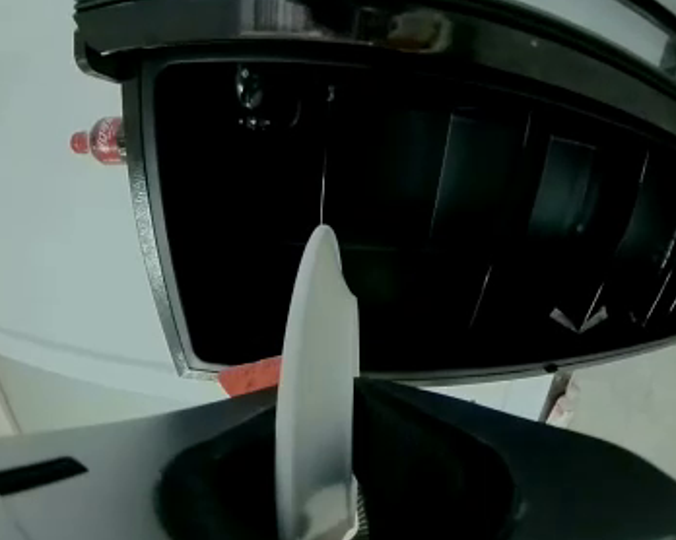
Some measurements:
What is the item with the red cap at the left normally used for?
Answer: Holding a drink
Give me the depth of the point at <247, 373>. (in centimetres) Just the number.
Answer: 15.1
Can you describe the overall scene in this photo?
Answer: A wide, black container with dark compartments or panels inside sits on a pale surface. A light-coloured, blade-shaped gripper part points into view from the bottom, and a bottle with a red cap and red label lies to the left of the container.
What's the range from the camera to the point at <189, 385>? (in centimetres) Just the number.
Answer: 81.9
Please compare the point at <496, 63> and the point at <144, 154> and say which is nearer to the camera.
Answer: point at <496, 63>
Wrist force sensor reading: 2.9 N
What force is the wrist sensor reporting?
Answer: 2.9 N
